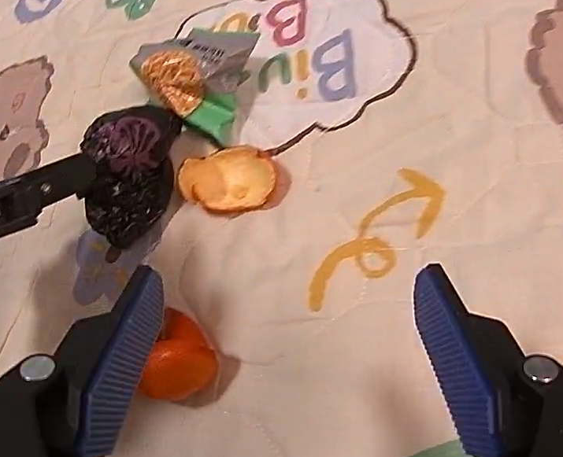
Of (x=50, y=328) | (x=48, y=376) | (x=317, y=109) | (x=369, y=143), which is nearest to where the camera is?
(x=48, y=376)

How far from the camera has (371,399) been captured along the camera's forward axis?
208 millimetres

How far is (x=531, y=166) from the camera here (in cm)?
21.2

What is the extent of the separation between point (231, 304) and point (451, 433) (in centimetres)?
13.2

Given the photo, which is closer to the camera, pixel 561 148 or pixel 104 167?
pixel 561 148

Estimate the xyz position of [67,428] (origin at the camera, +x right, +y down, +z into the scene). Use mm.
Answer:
(-38, 37, 75)

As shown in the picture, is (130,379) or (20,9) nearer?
(130,379)

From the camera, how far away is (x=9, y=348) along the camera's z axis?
0.314m

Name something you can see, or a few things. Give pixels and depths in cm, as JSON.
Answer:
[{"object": "orange peel", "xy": [231, 179], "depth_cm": 27.7}, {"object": "crumpled black bag", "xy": [128, 181], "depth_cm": 28.0}, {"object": "green wrapper", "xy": [219, 114], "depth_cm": 29.4}]

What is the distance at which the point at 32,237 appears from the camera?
1.152ft

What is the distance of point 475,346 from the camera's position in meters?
0.093

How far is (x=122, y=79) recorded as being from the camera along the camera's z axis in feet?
1.226

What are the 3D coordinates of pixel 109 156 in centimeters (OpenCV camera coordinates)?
(-10.0, -3.9, 26.6)

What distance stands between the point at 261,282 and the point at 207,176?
7.1 cm

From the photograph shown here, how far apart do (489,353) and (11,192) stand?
17.9cm

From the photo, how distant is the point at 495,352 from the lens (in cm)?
9.0

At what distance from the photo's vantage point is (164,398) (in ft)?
0.780

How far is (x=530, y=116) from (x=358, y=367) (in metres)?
0.152
